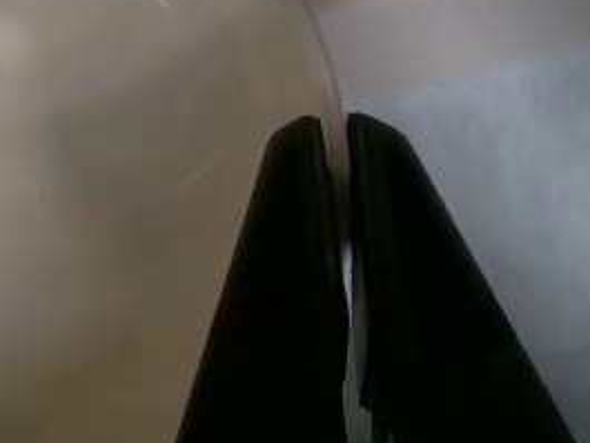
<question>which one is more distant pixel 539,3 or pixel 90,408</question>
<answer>pixel 539,3</answer>
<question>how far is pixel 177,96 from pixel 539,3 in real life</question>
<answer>40.2 cm</answer>
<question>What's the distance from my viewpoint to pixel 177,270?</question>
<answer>17.2 cm</answer>
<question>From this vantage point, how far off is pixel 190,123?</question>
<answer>16.8 cm</answer>
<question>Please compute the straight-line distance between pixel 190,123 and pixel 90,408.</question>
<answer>6.7 cm</answer>
